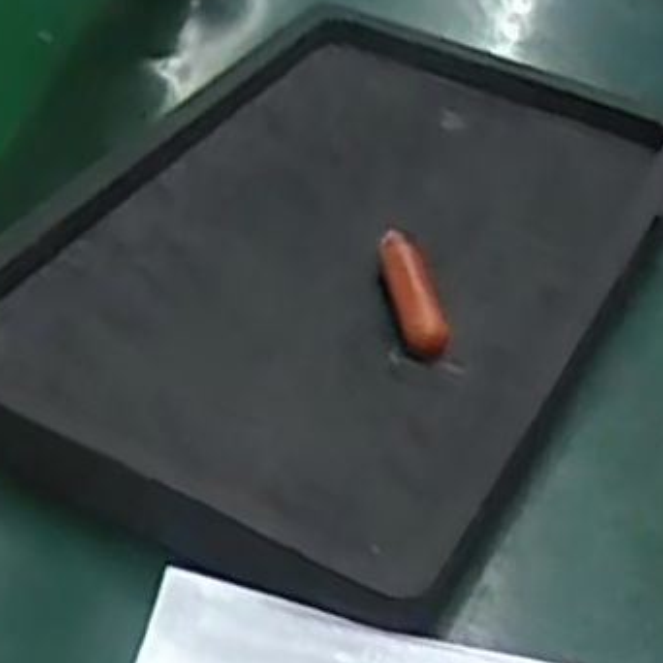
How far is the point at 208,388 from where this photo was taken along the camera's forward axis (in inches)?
13.23

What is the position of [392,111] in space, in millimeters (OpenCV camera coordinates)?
(22, -78, 450)

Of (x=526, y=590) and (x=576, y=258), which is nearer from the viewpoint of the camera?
(x=526, y=590)

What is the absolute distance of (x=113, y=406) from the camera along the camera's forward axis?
32.3 cm

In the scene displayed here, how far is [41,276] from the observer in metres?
0.362

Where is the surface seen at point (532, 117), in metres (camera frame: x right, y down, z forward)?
(0.071, -0.076, 0.454)

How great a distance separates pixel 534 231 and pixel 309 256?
72 millimetres

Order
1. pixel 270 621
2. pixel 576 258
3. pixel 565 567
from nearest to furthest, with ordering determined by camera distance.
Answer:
pixel 270 621
pixel 565 567
pixel 576 258

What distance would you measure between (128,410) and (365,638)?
87 mm

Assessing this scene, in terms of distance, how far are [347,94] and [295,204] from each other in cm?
7.4

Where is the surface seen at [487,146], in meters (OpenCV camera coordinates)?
(0.054, -0.064, 0.440)

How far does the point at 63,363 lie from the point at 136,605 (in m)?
0.076

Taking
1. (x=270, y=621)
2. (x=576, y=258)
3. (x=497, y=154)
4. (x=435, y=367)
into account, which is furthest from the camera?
(x=497, y=154)

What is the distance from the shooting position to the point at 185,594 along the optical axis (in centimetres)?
28.7

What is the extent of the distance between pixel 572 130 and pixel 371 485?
188 mm

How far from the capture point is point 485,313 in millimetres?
366

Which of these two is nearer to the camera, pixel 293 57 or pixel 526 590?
pixel 526 590

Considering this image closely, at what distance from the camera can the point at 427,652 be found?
27.9cm

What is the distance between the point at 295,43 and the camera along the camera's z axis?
461 mm

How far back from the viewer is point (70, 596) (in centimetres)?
29.4

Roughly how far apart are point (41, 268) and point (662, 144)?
0.709 feet

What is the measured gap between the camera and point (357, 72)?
47.2 centimetres

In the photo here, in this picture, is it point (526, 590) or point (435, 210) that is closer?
point (526, 590)
